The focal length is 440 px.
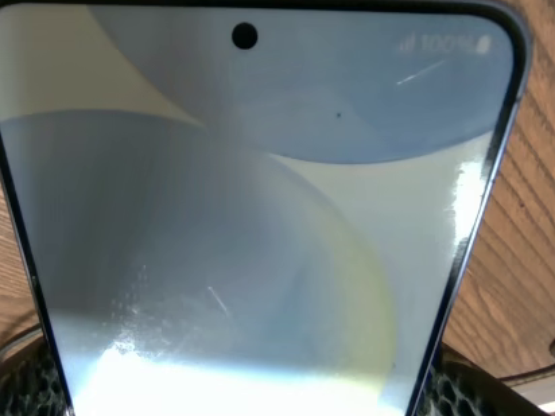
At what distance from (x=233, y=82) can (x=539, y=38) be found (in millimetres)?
114

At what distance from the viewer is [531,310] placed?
30.6cm

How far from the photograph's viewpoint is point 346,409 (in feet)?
0.301

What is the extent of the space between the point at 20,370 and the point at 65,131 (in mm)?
43

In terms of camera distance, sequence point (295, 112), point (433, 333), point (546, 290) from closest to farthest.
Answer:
1. point (295, 112)
2. point (433, 333)
3. point (546, 290)

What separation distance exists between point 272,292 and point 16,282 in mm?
161

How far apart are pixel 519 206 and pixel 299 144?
6.81 inches

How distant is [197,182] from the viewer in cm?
6.4

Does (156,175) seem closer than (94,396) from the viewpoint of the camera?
Yes

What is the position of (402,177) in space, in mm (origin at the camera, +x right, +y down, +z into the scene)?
(18, -5, 65)

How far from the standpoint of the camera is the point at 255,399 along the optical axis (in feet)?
0.294

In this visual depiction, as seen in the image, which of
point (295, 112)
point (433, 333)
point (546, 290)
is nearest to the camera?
point (295, 112)

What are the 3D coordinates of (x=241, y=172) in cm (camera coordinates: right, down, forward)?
(-0.5, -0.5, 6.4)

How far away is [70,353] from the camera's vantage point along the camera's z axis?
0.081 m

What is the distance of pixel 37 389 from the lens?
0.247 ft

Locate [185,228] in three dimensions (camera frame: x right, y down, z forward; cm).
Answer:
(-1.4, 0.3, 6.8)

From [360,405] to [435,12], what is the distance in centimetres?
7.4

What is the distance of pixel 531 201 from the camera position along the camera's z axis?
19.9cm

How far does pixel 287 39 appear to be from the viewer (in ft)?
0.183

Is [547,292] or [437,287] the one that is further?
[547,292]

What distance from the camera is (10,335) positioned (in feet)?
0.737

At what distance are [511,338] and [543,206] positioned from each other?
19.0 centimetres

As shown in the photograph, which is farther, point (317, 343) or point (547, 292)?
point (547, 292)
